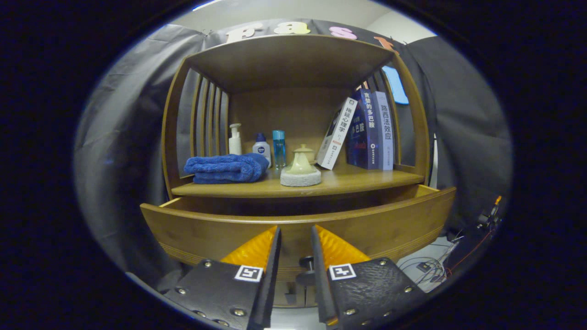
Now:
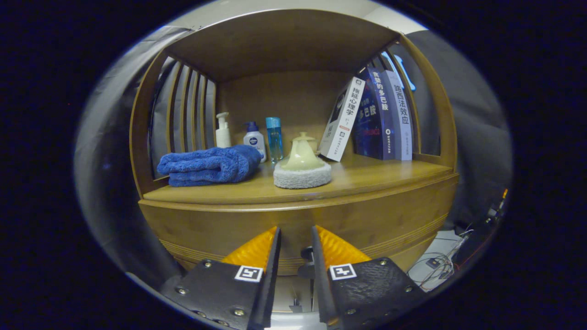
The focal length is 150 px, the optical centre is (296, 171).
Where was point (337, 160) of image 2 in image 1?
[330, 169]
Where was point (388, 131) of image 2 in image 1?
[373, 145]
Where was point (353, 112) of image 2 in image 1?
[344, 129]
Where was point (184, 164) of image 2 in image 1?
[210, 166]
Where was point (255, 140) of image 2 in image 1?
[262, 149]
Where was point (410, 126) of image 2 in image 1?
[392, 141]
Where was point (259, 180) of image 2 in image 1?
[267, 181]
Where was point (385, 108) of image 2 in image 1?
[372, 126]
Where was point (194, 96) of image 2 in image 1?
[212, 106]
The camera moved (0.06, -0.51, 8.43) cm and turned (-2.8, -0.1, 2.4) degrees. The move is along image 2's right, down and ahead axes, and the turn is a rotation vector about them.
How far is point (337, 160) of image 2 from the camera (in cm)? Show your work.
In image 1: (330, 169)
Lens distortion: small
With the camera's turn undone = (330, 169) rotated by (2.8, 0.1, -2.4) degrees = (330, 160)
Parallax in x = 330 - 337 = -7 px, too small to triangulate
Estimated depth: about 33.3 cm
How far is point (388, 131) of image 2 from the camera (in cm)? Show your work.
In image 1: (373, 145)
Lens distortion: too large to triangulate
Estimated depth: about 28.5 cm
